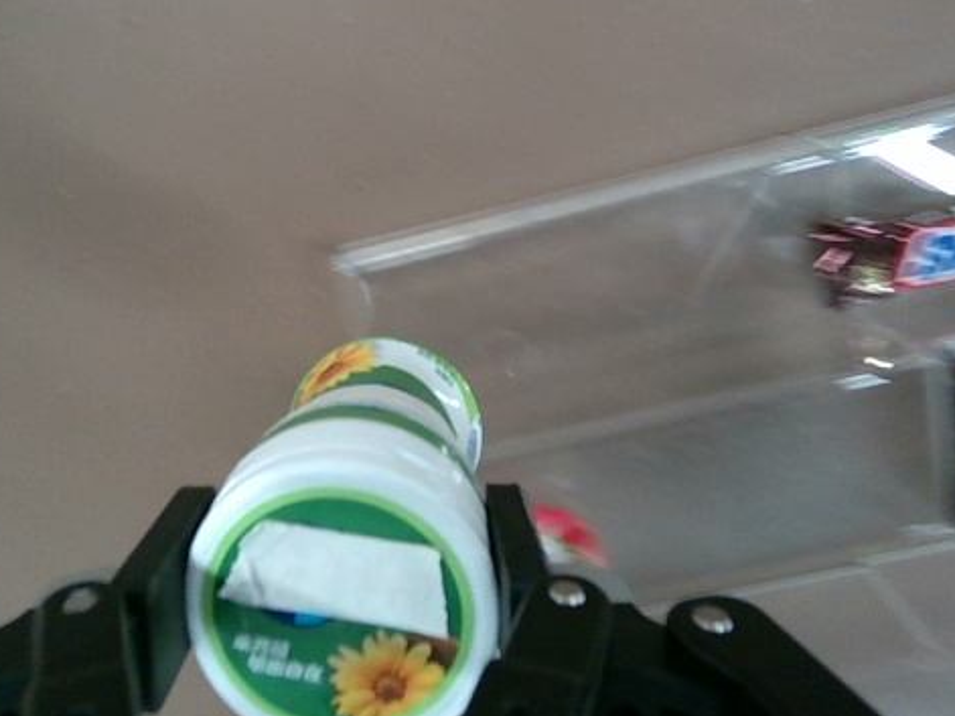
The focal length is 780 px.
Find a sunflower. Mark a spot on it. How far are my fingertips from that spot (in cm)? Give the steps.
Where the fingertips would meet: pixel (351, 512), depth ≈ 15.5 cm
Sunflower: pixel (384, 680), depth ≈ 12.8 cm
Ahead = object depth − fingertip depth = 12.8 − 15.5 = -2.7 cm
Right of the fingertips ≈ 0.7 cm
Down from the fingertips ≈ 1.9 cm
Distance = √(ahead² + right² + down²) = √((-2.7)² + 0.7² + 1.9²) = 3.4 cm
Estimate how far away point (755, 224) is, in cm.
38.3
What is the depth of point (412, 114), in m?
0.383
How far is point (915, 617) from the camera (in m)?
0.401
